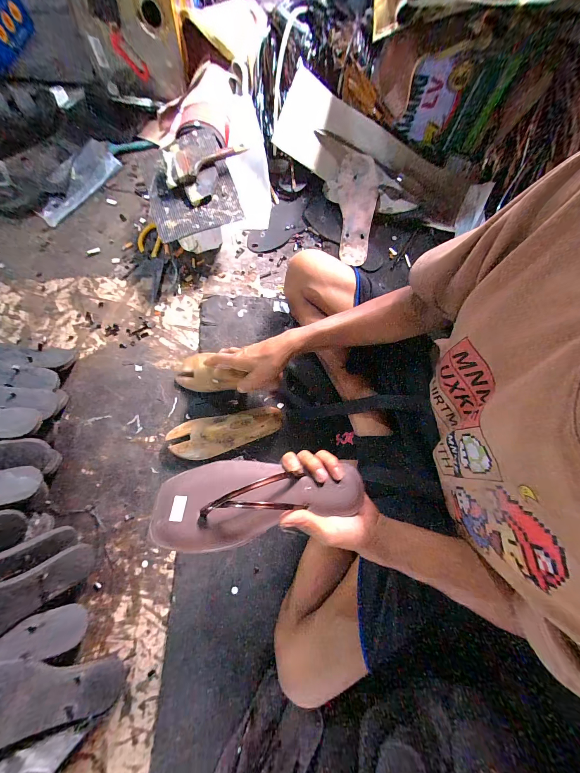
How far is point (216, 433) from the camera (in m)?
0.50
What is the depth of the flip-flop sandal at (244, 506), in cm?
30.6
